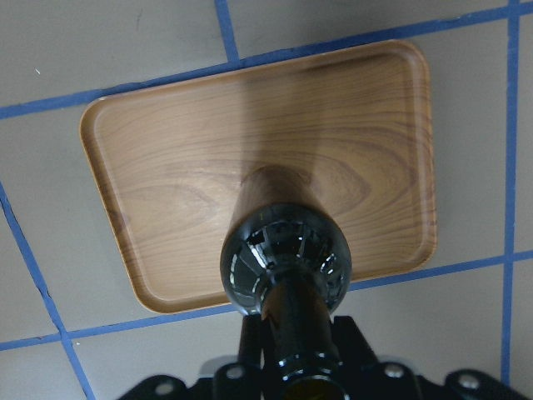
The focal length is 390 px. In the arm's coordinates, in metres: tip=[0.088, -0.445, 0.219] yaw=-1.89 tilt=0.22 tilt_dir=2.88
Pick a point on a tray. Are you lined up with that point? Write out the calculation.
Tray: at (341, 117)
Where the gripper would land: (278, 187)
Offset right in the image ≈ 0.057 m
Offset up in the image ≈ 0.066 m
Image right, in the arm's axes = (cos(yaw), sin(yaw)) = (cos(-1.89), sin(-1.89)) = (-0.314, -0.949)
Image up, in the arm's axes = (-sin(yaw), cos(yaw)) = (0.949, -0.314)
Move = offset right * image right + offset up * image up = 0.057 * (-0.314, -0.949) + 0.066 * (0.949, -0.314) = (0.045, -0.075) m
Target = tip + move = (0.088, -0.445) + (0.045, -0.075) = (0.133, -0.520) m
Distance to move = sqrt(0.045^2 + (-0.075)^2) = 0.087 m
Lined up (within 0.02 m)? 0.087 >= 0.02, so no
